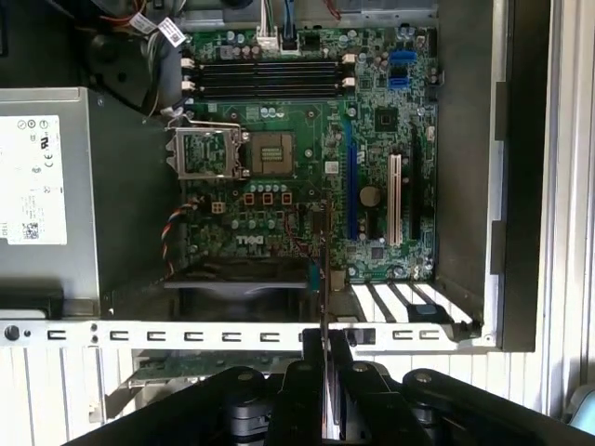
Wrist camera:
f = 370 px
depth from camera for the open processor socket near x=270, y=154
Report lengths in m.

I'd estimate 0.357 m.

camera distance: the spot at pixel x=233, y=421 less than the board near x=372, y=186?

Yes

Compared with the spot at pixel x=438, y=366, is the spot at pixel x=413, y=380 closer to the camera?

Yes

How far away does the spot at pixel x=557, y=39 sit from the point where this was shot? Report lengths in m.

0.349 m or so.

how far away is the spot at pixel x=284, y=269 from the camera in this shot
Report lengths in m.

I'd estimate 0.263 m.

does the spot at pixel x=460, y=108 sit further than 0.2 m away from the lens

Yes

